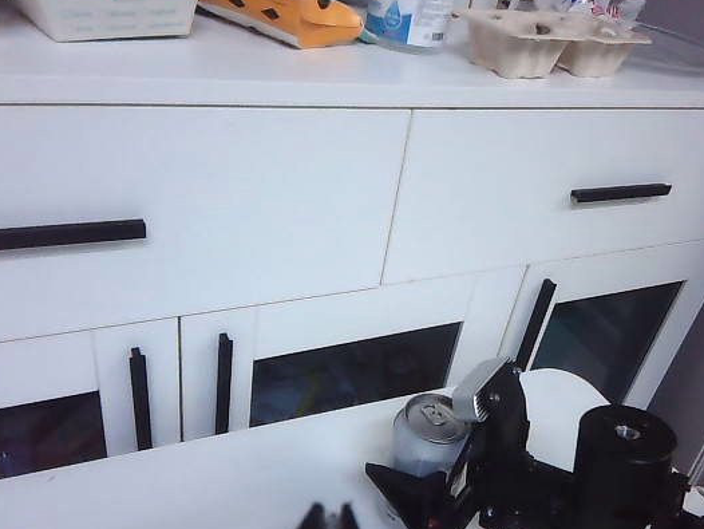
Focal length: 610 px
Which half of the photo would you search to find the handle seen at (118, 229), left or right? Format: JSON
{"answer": "left"}
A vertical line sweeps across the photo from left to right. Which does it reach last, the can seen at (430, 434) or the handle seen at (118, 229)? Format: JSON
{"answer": "the can"}
